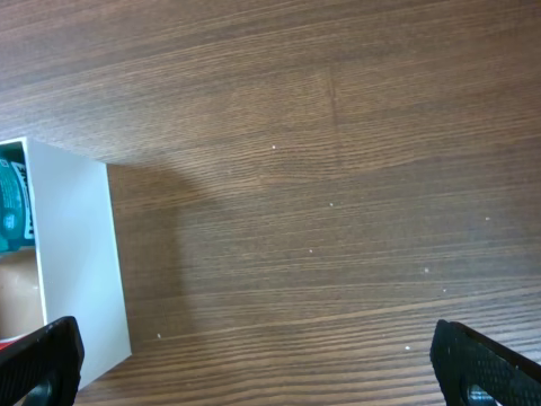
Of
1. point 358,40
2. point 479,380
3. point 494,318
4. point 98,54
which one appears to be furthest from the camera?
point 98,54

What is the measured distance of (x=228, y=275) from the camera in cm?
33.3

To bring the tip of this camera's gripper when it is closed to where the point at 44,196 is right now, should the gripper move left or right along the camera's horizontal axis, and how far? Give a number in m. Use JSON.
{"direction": "left", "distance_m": 0.163}

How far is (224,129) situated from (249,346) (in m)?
0.200

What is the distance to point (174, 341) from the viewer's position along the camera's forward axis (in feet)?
1.096

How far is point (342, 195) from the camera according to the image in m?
0.328

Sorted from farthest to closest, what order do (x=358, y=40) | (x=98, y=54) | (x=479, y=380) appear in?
1. (x=98, y=54)
2. (x=358, y=40)
3. (x=479, y=380)

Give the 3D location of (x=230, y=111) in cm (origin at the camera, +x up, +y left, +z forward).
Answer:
(8.7, 3.8, 34.6)

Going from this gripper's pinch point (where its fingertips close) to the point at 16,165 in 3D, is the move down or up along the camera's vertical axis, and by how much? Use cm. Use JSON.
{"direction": "up", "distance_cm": 6.1}

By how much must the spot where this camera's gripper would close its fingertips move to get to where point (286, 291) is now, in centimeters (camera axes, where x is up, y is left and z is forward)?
(-4.4, -1.6, 23.2)

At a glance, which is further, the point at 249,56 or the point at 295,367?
the point at 249,56

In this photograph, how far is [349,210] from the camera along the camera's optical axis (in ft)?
1.069

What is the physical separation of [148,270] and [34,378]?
0.910 ft

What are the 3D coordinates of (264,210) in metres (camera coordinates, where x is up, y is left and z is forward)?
(-0.007, 0.006, 0.334)

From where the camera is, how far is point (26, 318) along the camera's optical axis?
35.0 centimetres

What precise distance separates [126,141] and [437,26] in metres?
0.310

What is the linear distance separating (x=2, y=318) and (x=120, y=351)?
5.35 inches

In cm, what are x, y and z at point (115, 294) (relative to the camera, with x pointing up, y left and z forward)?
(-8.3, 14.1, 32.9)

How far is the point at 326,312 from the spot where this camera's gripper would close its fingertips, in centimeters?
24.0

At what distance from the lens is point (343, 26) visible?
0.340 metres

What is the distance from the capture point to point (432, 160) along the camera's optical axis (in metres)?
0.321

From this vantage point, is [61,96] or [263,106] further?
[61,96]

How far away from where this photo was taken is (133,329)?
33.9 cm

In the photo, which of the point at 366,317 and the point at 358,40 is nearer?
the point at 366,317

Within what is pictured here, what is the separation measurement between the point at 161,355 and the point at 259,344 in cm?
9.2

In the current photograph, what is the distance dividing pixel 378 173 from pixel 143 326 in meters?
0.257

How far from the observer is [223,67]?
0.350 metres
